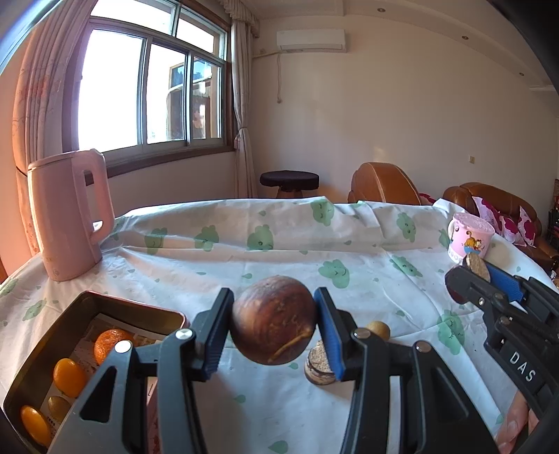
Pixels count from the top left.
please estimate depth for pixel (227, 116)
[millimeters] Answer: 1981 mm
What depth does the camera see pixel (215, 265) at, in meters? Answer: 0.302 m
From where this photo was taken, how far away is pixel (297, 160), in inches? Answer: 92.3 in
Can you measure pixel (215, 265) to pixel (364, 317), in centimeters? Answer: 21.3 cm
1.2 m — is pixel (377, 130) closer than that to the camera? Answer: nope
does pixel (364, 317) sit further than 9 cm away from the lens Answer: yep
